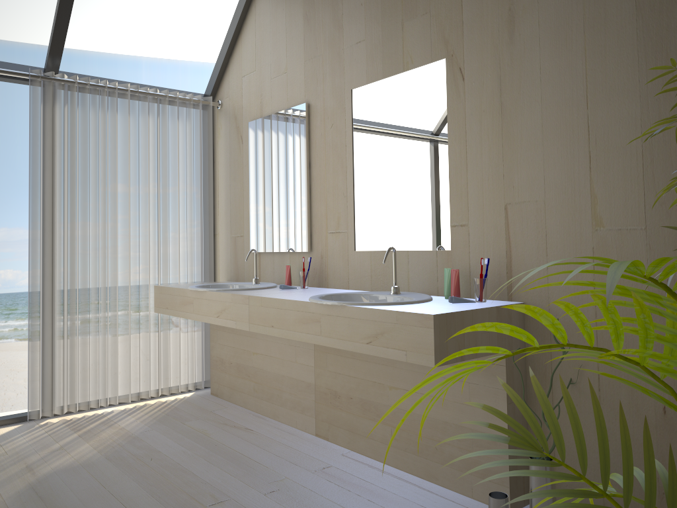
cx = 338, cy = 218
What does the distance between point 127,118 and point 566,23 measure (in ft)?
9.10

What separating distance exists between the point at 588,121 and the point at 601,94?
0.33ft

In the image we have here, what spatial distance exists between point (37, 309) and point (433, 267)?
2.36 meters

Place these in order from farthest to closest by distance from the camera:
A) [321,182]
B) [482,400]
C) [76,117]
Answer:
1. [76,117]
2. [321,182]
3. [482,400]

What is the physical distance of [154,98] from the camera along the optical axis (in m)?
3.97

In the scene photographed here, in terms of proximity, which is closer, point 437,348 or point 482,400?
point 437,348

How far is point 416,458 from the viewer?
2549mm

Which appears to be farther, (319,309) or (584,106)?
(319,309)

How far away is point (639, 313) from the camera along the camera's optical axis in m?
0.65

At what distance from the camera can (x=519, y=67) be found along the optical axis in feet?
7.66

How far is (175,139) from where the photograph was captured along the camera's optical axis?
13.3ft

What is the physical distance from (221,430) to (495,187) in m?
2.02

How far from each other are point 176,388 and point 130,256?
960 millimetres

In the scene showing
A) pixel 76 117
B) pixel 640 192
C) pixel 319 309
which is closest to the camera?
pixel 640 192

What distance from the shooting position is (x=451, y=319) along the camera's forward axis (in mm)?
2022

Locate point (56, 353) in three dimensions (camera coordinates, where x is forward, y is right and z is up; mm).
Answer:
(3539, -1705, -814)

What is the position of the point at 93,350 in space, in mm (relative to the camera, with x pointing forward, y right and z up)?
(3663, -1533, -822)

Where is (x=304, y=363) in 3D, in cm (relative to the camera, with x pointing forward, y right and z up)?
(320, -19, -79)

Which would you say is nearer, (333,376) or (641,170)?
(641,170)

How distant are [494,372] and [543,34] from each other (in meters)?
1.31

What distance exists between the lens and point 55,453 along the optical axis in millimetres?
2932

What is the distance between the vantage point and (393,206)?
2.88 meters

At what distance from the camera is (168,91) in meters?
4.17
